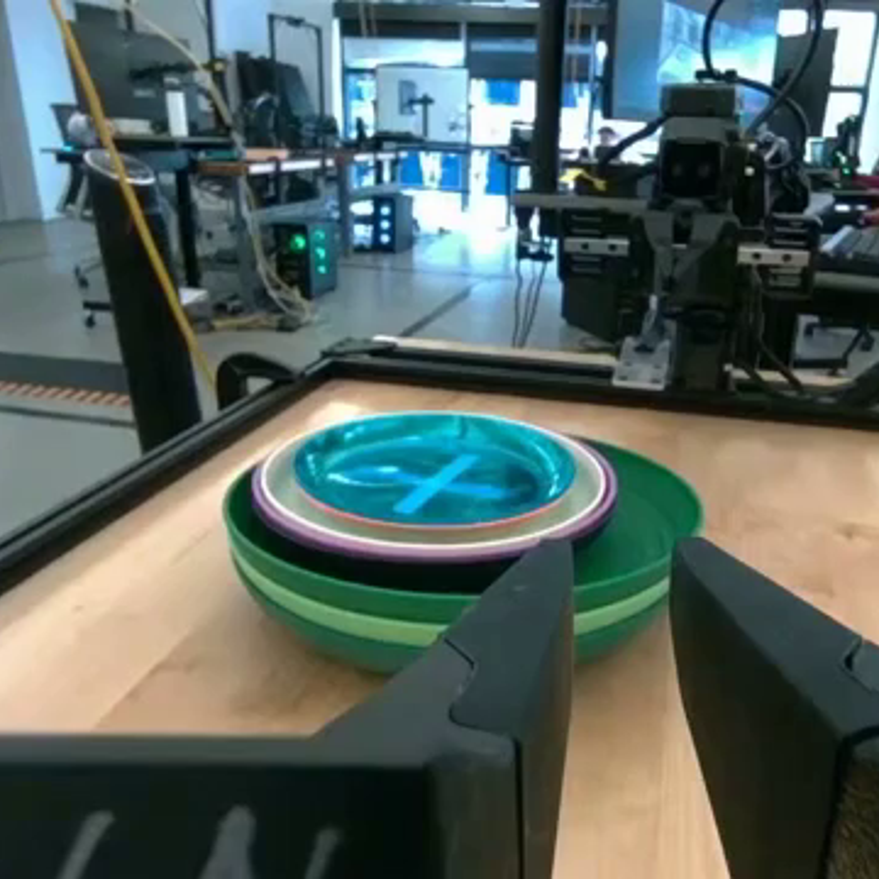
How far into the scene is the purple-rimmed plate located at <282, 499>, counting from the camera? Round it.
38 centimeters

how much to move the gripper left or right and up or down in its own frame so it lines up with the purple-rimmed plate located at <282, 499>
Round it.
left: 14 centimeters and down: 10 centimeters

